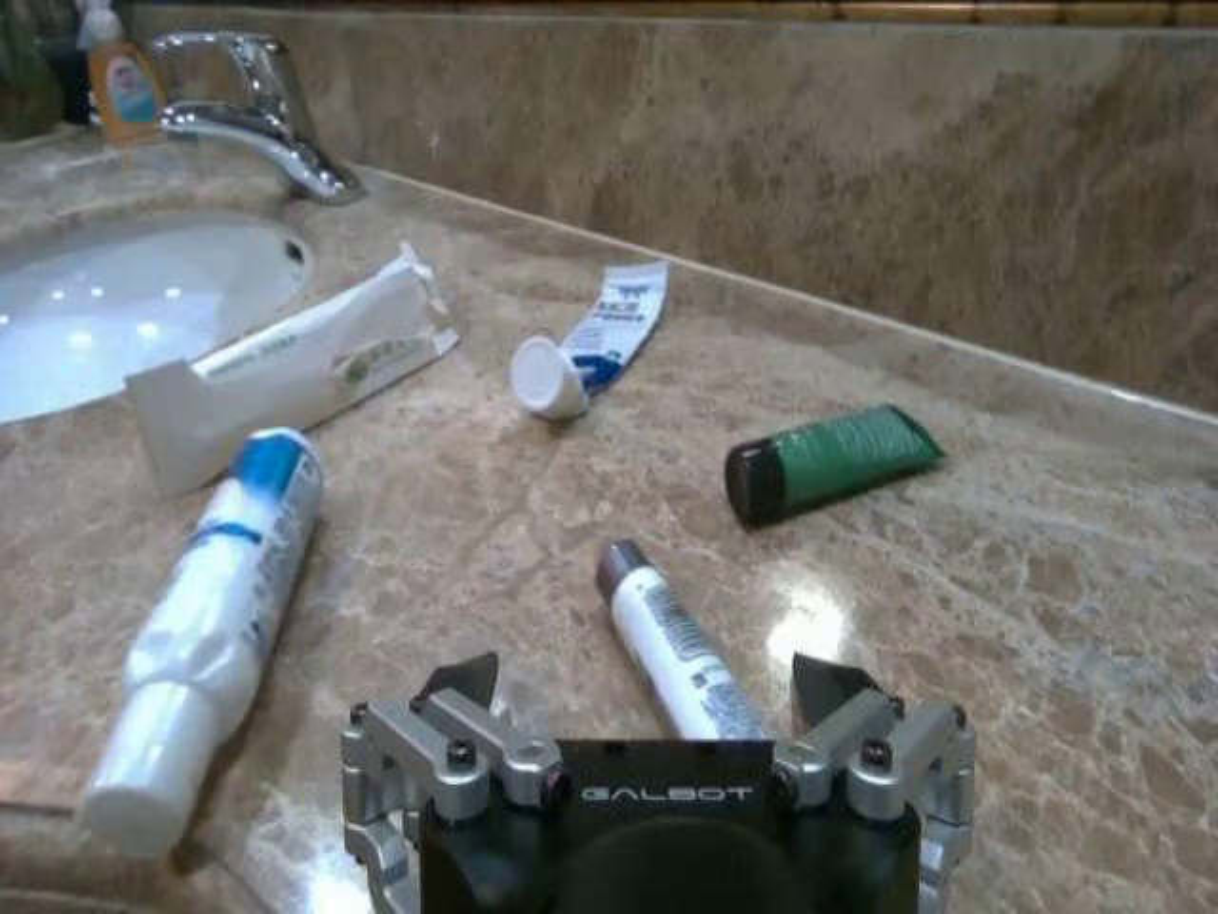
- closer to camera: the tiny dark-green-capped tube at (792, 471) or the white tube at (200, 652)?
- The white tube.
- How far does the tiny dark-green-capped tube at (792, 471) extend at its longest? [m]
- Roughly 0.095 metres.
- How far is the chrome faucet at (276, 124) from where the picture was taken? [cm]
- Roughly 61.4 centimetres.
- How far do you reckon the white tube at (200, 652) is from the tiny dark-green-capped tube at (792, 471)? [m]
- Roughly 0.221 metres.
